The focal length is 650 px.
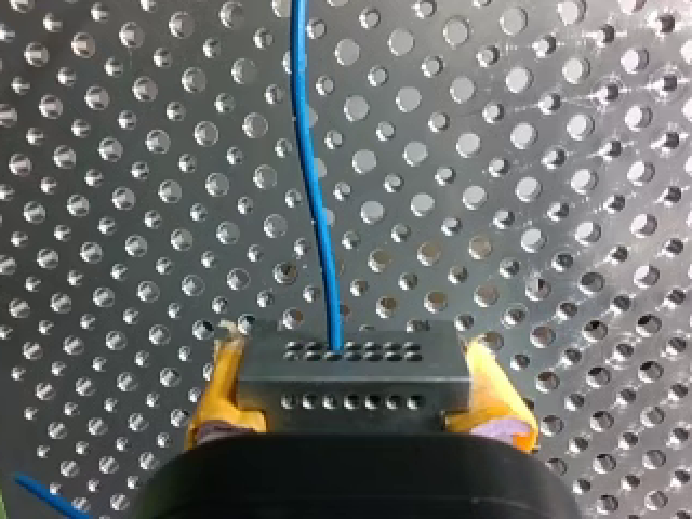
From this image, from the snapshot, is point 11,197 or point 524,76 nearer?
point 524,76

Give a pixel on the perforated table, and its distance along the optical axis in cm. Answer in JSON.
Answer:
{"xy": [584, 163], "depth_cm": 24.5}

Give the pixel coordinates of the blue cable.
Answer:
(314,206)

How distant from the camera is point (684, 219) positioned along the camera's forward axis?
0.247m

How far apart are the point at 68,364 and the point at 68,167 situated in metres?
0.088

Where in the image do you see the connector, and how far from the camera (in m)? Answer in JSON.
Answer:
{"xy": [353, 368], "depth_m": 0.113}

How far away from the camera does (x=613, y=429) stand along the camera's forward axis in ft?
0.892

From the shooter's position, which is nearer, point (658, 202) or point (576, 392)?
point (658, 202)

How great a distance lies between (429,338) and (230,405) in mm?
38

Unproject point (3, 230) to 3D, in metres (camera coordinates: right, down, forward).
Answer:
(-0.145, -0.012, 0.277)

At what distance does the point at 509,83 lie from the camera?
241mm

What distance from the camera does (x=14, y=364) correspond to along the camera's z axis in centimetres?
29.4

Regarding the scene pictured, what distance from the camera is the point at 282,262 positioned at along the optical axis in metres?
0.268

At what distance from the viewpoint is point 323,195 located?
10.18 inches

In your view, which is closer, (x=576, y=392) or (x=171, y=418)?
(x=576, y=392)

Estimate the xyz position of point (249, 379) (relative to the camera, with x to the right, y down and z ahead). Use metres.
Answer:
(-0.017, 0.021, 0.111)

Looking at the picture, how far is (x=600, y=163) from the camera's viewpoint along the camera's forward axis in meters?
0.245

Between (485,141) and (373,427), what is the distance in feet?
0.526

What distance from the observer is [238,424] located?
0.358 feet

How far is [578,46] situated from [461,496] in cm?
20.3
